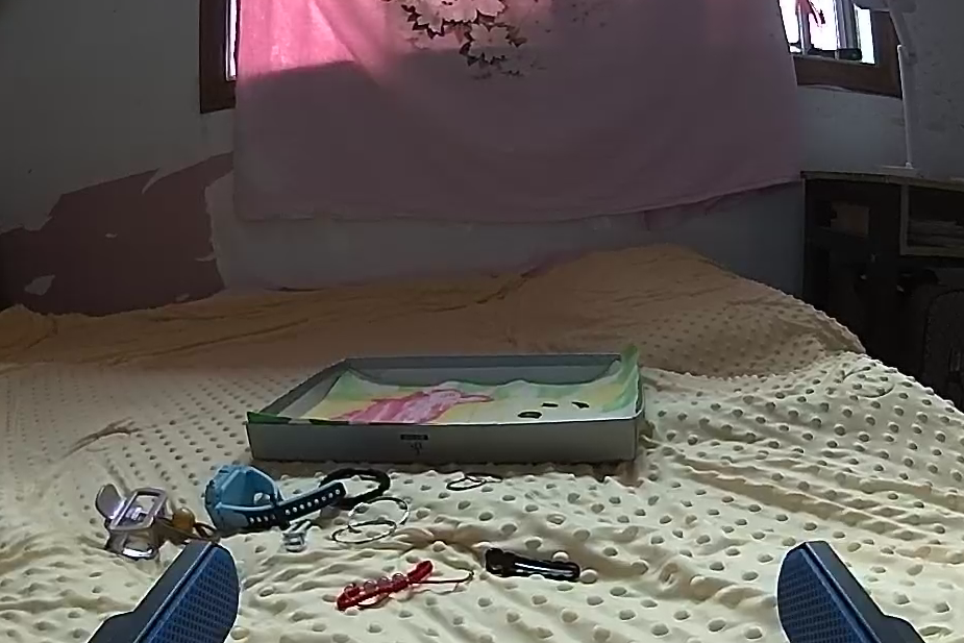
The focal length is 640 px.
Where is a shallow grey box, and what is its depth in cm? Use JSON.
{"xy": [598, 439], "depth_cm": 49.7}
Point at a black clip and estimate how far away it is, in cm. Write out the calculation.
Location: (505, 565)
Edges: (483, 559), (579, 577)
Span in the image = sqrt((579 - 483)**2 + (577 - 559)**2) = 98 px
True span ~ 5.9 cm
Depth = focal length * true span / span in the image = 640 * 5.9 / 98 = 38.5 cm
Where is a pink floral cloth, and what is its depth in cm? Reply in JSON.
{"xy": [551, 43], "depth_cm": 132.3}
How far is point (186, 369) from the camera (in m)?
0.841
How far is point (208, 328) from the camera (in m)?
1.299
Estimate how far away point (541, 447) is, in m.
0.503
